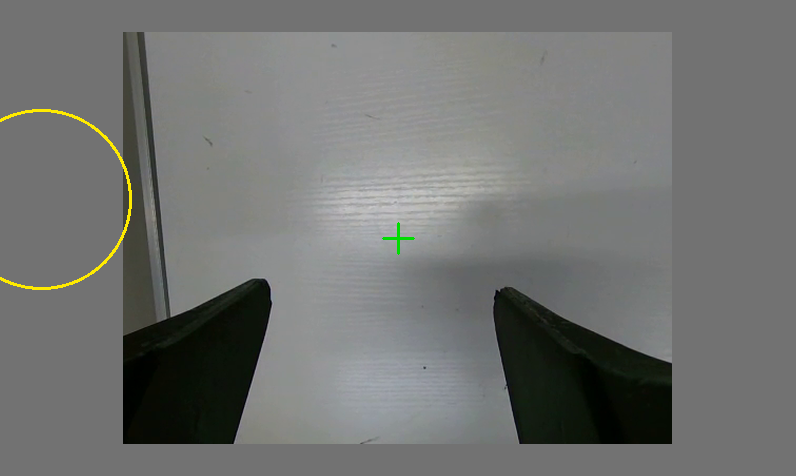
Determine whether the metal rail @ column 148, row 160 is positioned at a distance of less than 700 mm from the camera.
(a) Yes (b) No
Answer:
(a)
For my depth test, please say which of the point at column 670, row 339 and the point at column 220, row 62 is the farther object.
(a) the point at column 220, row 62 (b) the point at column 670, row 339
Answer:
(a)
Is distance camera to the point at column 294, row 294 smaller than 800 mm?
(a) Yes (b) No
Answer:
(a)
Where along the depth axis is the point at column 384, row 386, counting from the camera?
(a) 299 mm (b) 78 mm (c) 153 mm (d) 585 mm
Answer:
(a)
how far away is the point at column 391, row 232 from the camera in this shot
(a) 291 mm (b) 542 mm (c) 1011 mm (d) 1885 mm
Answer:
(a)
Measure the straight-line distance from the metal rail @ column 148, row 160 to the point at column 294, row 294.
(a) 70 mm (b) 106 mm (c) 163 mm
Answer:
(c)
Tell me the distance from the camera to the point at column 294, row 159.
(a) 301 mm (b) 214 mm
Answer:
(a)
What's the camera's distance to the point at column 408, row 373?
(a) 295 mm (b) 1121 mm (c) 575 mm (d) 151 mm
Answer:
(a)
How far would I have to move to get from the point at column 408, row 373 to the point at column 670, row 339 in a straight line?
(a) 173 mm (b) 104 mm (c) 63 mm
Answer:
(a)
